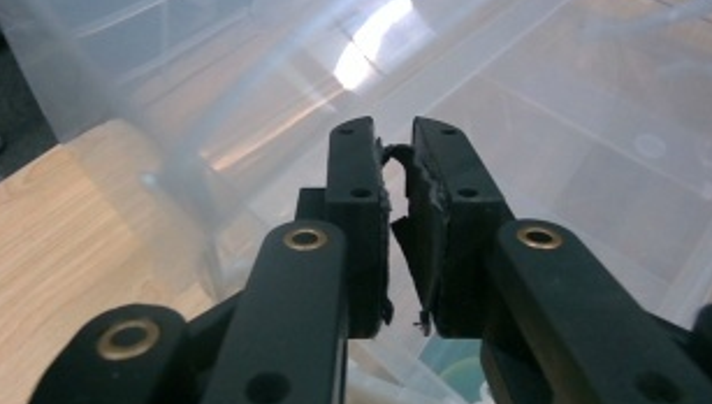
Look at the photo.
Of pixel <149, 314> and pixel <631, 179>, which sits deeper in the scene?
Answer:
pixel <631, 179>
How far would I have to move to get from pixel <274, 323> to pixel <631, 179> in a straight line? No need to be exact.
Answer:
0.38 m
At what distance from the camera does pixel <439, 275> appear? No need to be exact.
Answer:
0.09 m
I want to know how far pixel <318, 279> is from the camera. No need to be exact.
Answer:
0.07 m
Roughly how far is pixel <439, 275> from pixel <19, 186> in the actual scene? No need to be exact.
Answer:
0.42 m
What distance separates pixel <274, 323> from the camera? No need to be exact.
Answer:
0.06 m
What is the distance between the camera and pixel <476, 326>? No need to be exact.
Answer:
0.09 m
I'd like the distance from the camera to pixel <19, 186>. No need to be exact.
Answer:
0.40 m
